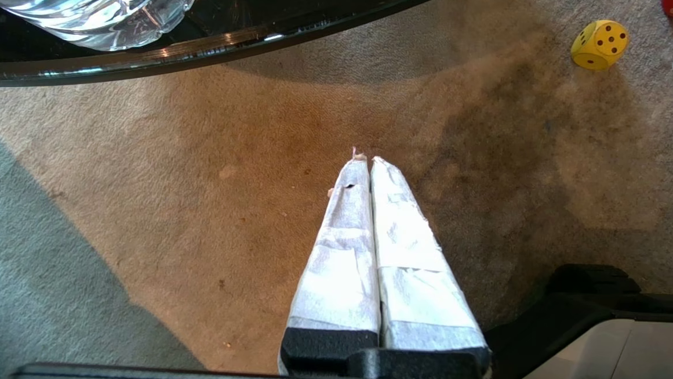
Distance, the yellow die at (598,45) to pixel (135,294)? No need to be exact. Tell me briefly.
Looks like 0.79 meters.

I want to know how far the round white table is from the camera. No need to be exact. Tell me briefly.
This image doesn't seem to have a round white table in it.

